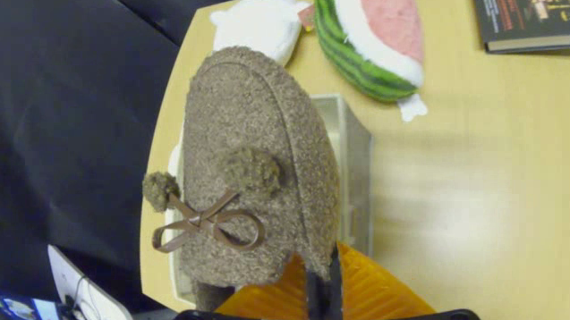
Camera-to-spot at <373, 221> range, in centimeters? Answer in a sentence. I'd say 37.1 cm.
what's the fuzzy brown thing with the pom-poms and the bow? a slipper
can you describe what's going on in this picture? a gripper with orange fingers is holding up a fuzzy brown slipper over a pale wooden table, with a light-colored bin underneath. a watermelon slice plush, a white item and a dark book sit toward the far side of the table. the area to the left is mostly dark, with a bit of what looks like electronics in the bottom corner.
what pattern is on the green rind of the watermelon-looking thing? dark and light green stripes
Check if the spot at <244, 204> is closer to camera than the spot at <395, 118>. yes
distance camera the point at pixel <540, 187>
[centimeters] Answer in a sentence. It's 27.1 cm away.
